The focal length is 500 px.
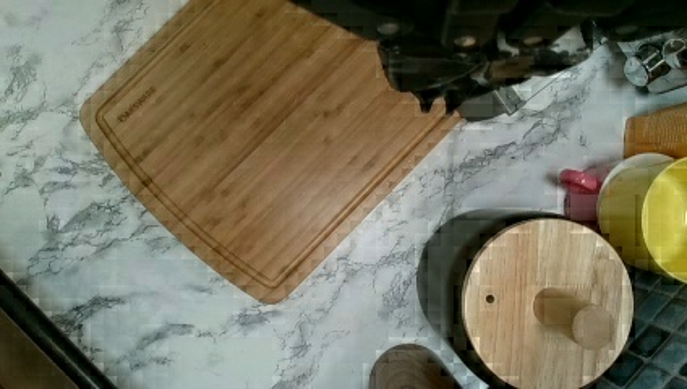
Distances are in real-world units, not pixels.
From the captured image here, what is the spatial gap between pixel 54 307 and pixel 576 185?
22.20 inches

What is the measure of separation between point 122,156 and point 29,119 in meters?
0.11

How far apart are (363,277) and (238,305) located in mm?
139

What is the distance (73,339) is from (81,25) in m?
0.34

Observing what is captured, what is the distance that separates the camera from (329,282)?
0.55 metres

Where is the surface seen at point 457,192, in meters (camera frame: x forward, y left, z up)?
(0.565, -0.121, -0.003)

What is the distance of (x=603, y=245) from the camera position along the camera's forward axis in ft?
1.35

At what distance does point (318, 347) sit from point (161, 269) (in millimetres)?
190

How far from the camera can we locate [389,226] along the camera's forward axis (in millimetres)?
559

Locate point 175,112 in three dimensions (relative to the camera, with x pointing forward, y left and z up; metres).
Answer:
(0.534, 0.187, 0.082)

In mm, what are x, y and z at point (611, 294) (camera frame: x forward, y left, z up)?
(410, -213, -86)

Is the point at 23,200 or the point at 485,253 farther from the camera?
the point at 23,200

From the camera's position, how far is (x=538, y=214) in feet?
1.42

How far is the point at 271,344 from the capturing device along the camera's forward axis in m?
0.55

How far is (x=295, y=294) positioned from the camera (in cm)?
55.1

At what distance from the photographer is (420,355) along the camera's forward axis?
1.752 ft

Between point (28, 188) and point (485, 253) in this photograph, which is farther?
point (28, 188)

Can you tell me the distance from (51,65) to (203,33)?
167 mm

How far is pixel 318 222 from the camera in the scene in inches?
21.18

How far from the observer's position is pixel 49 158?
1.753ft
